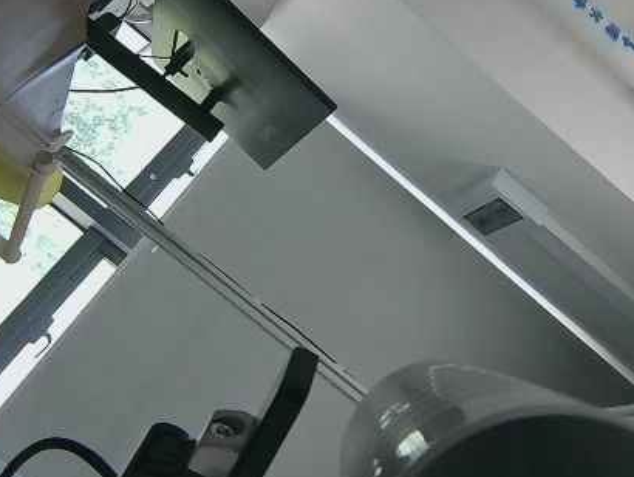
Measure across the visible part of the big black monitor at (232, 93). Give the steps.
Physical size ~ 31.2 cm
Edges: (153, 16), (288, 148)
Apparent size = sqrt((288 - 153)**2 + (148 - 16)**2) = 189 px
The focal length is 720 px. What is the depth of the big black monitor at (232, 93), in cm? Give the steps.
Distance from the camera = focal length * physical size / apparent size = 720 * 31.2 / 189 = 118.9 cm
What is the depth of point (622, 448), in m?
0.21
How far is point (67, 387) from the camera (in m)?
2.35
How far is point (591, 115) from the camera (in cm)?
243.6
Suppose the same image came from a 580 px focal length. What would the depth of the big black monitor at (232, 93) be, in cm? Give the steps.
Distance from the camera = focal length * physical size / apparent size = 580 * 31.2 / 189 = 95.7 cm
